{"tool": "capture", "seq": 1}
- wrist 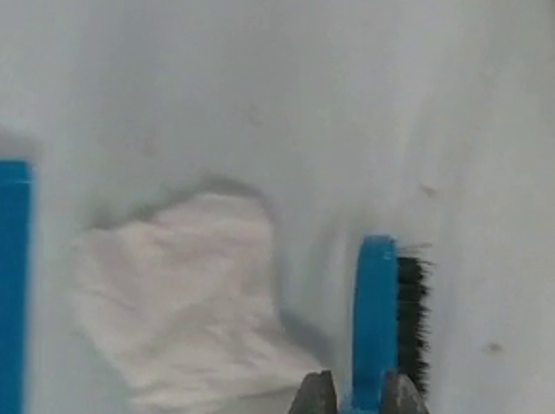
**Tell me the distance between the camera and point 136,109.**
29.6 cm

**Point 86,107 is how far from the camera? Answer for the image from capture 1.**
29.9 cm

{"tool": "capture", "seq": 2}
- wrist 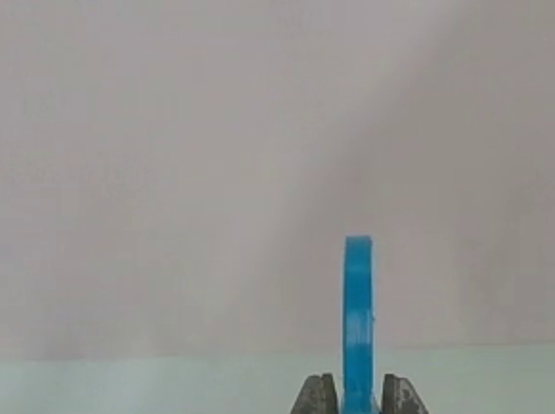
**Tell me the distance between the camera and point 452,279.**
76.3 cm

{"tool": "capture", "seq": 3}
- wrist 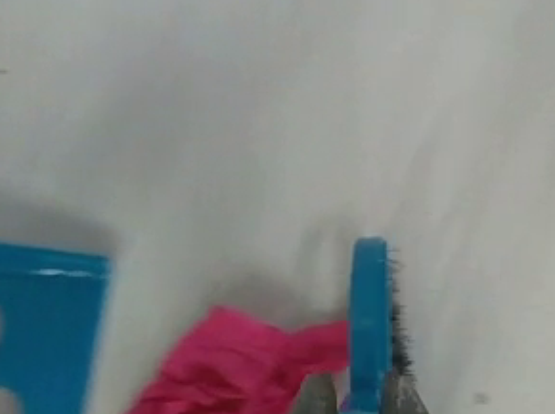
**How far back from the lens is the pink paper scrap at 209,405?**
26.1 cm

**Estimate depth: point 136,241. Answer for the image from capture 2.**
80.7 cm

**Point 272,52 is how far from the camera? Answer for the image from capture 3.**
30.0 cm

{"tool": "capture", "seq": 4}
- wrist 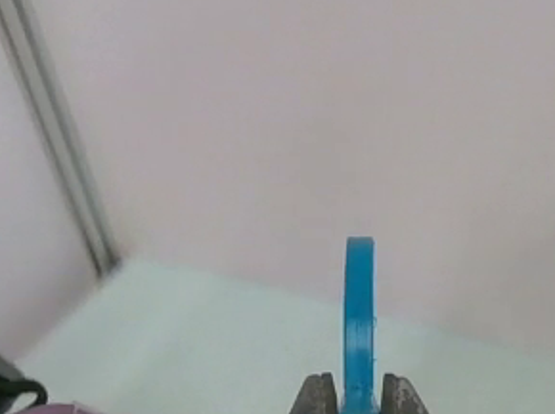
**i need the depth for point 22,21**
87.1 cm

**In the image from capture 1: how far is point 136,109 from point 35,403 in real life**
11.6 cm

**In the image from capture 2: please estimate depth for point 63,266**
84.3 cm

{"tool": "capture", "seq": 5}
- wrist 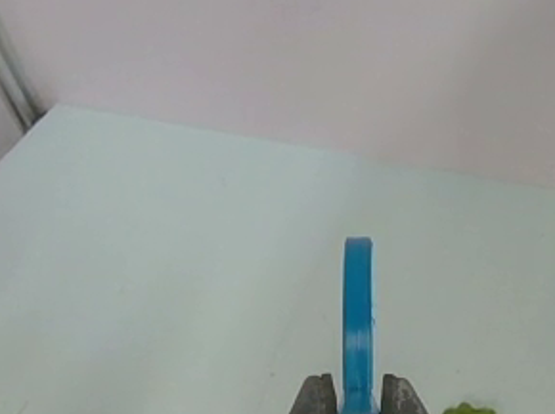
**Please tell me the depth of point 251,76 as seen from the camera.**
80.8 cm

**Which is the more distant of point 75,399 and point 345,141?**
point 345,141

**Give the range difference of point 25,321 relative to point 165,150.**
-15.5 cm

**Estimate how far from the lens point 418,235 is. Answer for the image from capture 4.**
75.9 cm

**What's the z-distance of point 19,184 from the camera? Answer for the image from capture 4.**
92.2 cm

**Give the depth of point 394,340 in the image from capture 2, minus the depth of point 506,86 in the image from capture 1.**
54.5 cm

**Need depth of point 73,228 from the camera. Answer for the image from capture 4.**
100.3 cm

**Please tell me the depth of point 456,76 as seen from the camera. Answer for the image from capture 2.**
64.8 cm

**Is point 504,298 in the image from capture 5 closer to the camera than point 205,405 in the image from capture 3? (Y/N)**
N

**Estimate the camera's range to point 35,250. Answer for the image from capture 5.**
79.5 cm

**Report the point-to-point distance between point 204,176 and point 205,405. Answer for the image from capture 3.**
8.5 cm

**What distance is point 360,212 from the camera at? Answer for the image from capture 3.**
28.0 cm

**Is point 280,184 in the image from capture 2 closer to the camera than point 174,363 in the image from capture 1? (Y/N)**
N

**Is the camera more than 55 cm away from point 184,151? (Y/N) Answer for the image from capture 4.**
Y

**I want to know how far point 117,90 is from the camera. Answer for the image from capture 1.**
29.9 cm

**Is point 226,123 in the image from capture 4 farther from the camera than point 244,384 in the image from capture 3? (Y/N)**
Y

